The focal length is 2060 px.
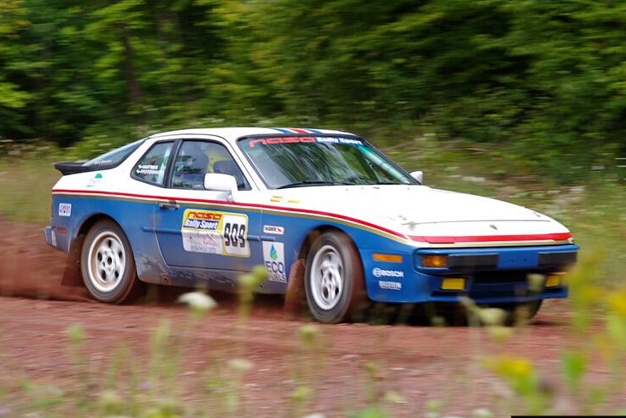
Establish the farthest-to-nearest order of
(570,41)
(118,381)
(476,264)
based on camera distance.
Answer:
(570,41) → (476,264) → (118,381)

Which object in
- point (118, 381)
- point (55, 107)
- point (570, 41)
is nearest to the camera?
point (118, 381)

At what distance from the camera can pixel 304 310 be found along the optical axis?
15405 millimetres

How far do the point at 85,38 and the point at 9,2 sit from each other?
85.7 inches

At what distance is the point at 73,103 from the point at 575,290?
40345mm

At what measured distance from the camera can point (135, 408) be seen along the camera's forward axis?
23.6 feet

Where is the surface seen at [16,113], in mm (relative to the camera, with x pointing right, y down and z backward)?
(-6338, -2046, -44106)

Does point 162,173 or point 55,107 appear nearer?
point 162,173

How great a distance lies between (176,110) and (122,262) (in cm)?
2215

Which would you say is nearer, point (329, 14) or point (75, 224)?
point (75, 224)

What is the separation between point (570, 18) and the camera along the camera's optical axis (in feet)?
87.2

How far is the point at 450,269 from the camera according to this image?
1367 centimetres

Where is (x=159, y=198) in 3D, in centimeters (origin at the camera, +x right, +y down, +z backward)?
(-131, -9, -1757)

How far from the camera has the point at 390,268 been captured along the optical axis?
45.7ft

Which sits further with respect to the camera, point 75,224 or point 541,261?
point 75,224

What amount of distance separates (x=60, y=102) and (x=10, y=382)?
34473mm

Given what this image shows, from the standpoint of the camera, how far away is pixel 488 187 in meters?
25.3

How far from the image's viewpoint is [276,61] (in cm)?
3413

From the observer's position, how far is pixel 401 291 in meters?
13.9

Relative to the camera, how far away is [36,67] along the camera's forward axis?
44.2m

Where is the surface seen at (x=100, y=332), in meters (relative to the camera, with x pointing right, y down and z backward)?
(-1.42, 0.83, -13.75)

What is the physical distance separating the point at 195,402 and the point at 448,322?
6197 mm

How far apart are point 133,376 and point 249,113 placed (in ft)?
95.8
